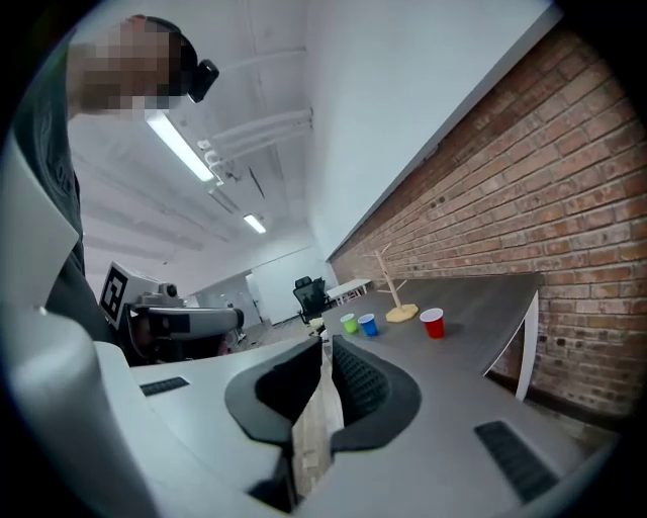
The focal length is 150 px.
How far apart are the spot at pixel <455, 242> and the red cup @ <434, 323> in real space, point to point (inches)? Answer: 22.3
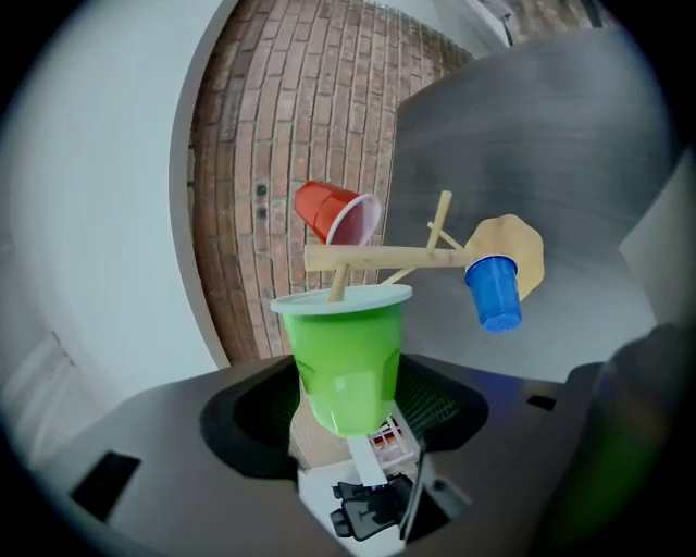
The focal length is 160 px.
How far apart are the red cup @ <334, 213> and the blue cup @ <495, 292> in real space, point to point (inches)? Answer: 7.6
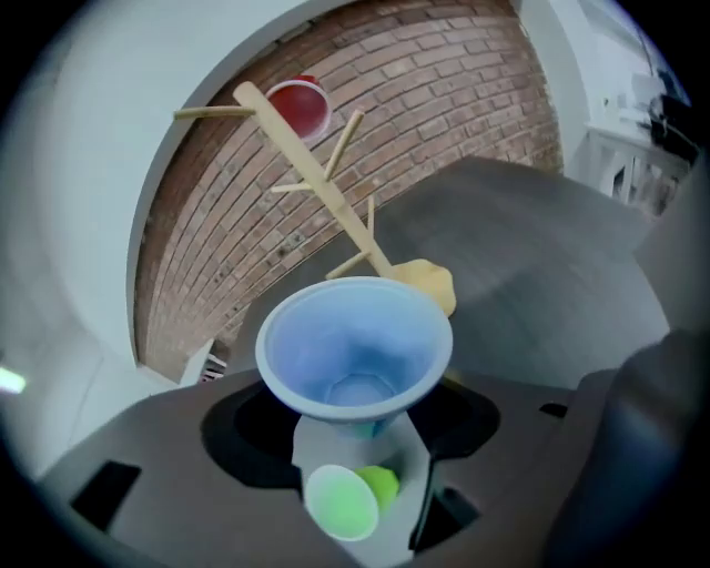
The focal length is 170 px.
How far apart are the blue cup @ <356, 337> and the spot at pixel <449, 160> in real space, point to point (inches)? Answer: 28.3
